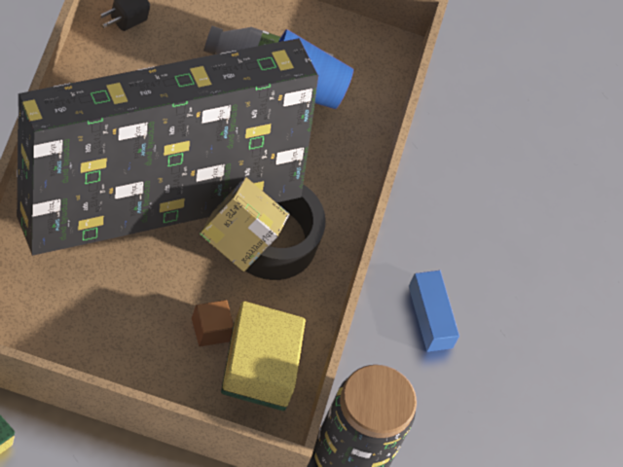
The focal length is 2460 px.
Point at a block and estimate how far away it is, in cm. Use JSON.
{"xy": [212, 323], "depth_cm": 255.9}
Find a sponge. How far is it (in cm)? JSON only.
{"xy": [263, 356], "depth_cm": 249.1}
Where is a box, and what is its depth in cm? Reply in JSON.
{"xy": [162, 143], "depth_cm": 247.7}
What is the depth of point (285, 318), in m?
2.539
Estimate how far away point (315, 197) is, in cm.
264.1
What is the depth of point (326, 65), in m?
2.661
